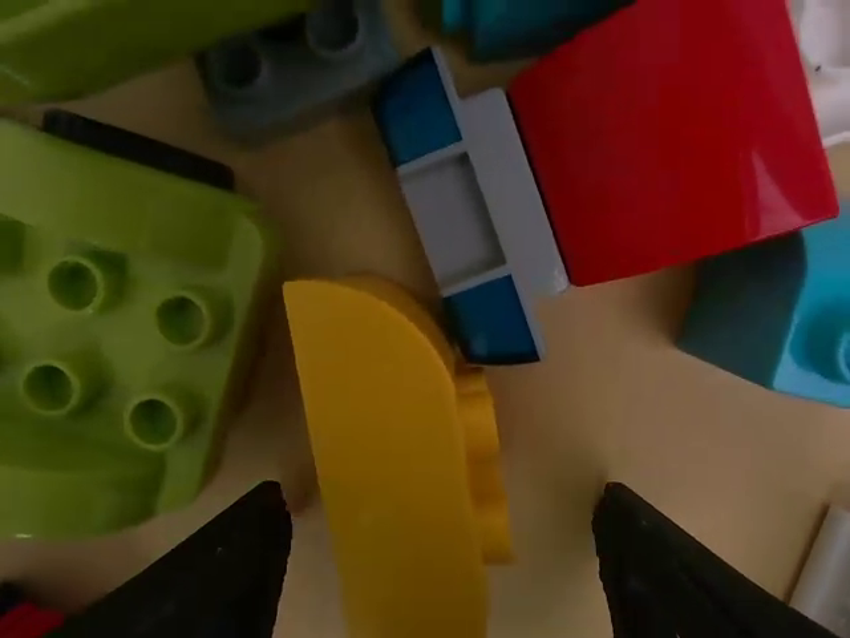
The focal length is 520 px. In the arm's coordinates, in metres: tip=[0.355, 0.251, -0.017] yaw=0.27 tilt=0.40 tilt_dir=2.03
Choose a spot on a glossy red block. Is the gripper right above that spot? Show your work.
Glossy red block: pixel (671, 133)
Where the gripper would land: (438, 512)
Gap right in the picture: about 0.032 m
Gap up in the picture: about 0.060 m
Picture right, in the arm's axes = (cos(yaw), sin(yaw)) = (cos(0.27), sin(0.27)) = (0.964, 0.267)
Picture up, in the arm's axes = (-sin(yaw), cos(yaw)) = (-0.267, 0.964)
Move = gap right * picture right + gap up * picture up = 0.032 * (0.964, 0.267) + 0.060 * (-0.267, 0.964) = (0.015, 0.066) m
Goal = tip + move = (0.355, 0.251) + (0.015, 0.066) = (0.370, 0.317) m
Distance to move = sqrt(0.015^2 + 0.066^2) = 0.068 m
Lined up (within 0.02 m)? 0.068 >= 0.02, so no
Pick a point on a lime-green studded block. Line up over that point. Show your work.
Lime-green studded block: pixel (121, 320)
Where the gripper would land: (438, 512)
Gap right in the picture: about -0.045 m
Gap up in the picture: about 0.036 m
Picture right, in the arm's axes = (cos(yaw), sin(yaw)) = (cos(0.27), sin(0.27)) = (0.964, 0.267)
Picture up, in the arm's axes = (-sin(yaw), cos(yaw)) = (-0.267, 0.964)
Move = gap right * picture right + gap up * picture up = -0.045 * (0.964, 0.267) + 0.036 * (-0.267, 0.964) = (-0.053, 0.023) m
Goal = tip + move = (0.355, 0.251) + (-0.053, 0.023) = (0.302, 0.274) m
Distance to move = sqrt((-0.053)^2 + 0.023^2) = 0.058 m
Already lined up (within 0.02 m)? 0.058 >= 0.02, so no
